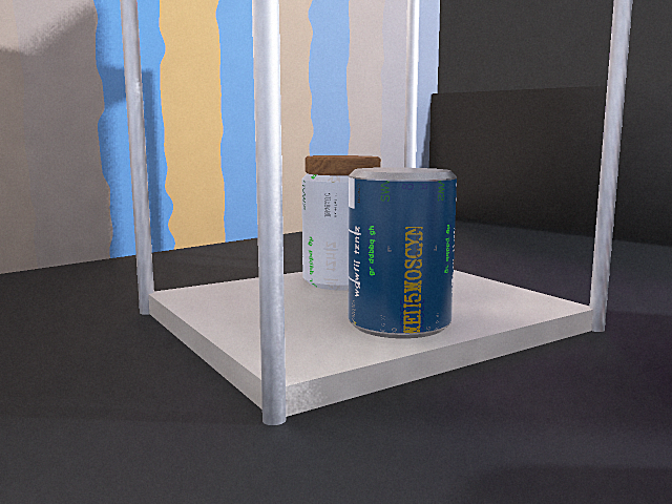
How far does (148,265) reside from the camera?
521 mm

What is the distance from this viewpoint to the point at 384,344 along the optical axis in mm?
394

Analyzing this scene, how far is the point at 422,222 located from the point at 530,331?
0.12 meters

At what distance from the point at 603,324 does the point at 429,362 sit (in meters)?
0.17

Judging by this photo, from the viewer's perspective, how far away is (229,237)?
88.0 cm

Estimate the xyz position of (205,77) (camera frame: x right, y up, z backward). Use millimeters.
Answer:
(-172, 231, -819)

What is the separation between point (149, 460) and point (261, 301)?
90mm

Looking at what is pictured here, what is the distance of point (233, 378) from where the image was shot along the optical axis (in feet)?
1.23

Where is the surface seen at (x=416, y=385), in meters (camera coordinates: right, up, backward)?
(0.049, -0.082, -0.372)

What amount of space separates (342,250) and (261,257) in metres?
0.22

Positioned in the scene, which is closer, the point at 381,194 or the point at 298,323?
the point at 381,194

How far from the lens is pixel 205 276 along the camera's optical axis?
2.181 feet

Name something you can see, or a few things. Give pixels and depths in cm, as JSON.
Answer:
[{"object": "can", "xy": [401, 250], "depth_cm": 39.1}]

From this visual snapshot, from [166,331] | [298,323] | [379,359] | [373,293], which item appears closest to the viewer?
[379,359]

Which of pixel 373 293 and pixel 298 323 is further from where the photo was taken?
pixel 298 323

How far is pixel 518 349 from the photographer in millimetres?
429

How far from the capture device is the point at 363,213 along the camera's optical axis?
0.40 meters

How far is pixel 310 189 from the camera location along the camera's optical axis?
52.5 centimetres
